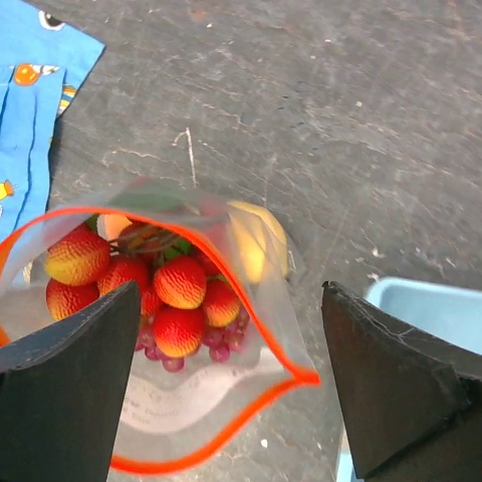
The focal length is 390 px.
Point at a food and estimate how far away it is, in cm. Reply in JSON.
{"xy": [77, 261], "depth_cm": 23.5}
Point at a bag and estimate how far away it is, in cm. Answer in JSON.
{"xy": [187, 404], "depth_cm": 25.9}
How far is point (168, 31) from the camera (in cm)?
44.3
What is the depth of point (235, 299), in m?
0.304
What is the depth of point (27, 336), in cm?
8.9
